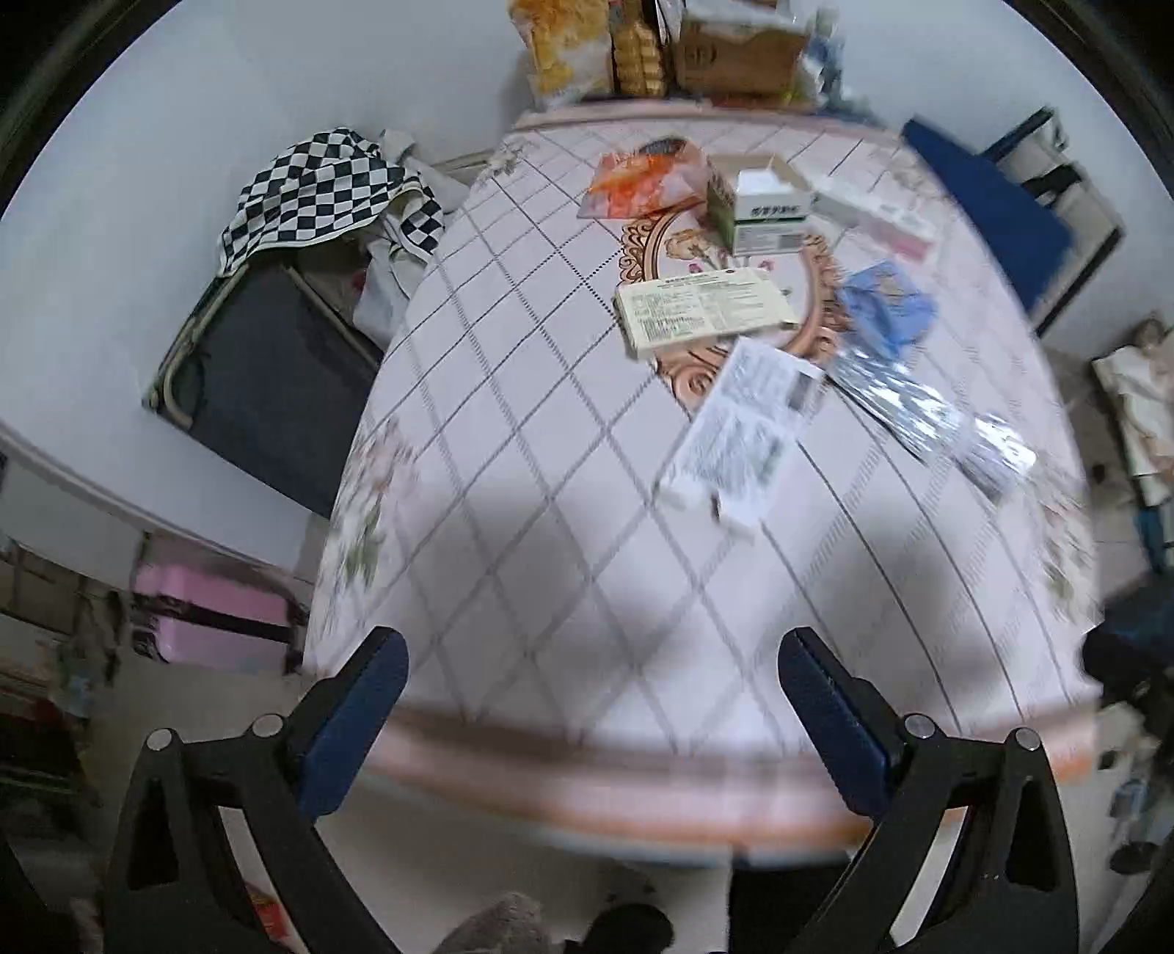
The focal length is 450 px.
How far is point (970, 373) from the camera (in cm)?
27.8
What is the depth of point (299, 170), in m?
0.666
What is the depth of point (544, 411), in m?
0.324
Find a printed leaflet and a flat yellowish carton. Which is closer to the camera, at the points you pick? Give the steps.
Printed leaflet: at (748, 430), depth ~ 29.1 cm
Flat yellowish carton: at (704, 309), depth ~ 33.5 cm
Compare the depths: 29.1 < 33.5
Closer: printed leaflet
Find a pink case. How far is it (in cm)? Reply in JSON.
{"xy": [213, 616], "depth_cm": 74.3}
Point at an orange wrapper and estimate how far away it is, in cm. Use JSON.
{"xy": [646, 175], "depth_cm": 38.1}
